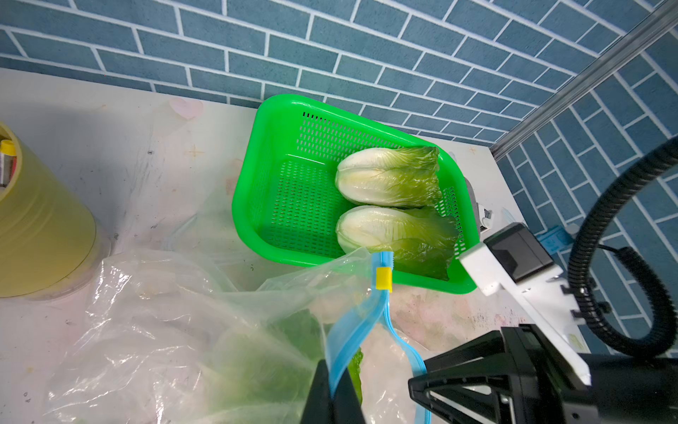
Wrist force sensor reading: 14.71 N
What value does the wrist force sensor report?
The wrist force sensor reports 14.71 N.
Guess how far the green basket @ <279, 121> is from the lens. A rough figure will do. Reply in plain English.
About 38 cm from the camera.
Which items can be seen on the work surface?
A green basket holding two heads of cabbage, a clear plastic bag with a blue zip closure, and a yellow container are visible.
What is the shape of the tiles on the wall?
Rectangular.
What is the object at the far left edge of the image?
It is a yellow cylindrical container.
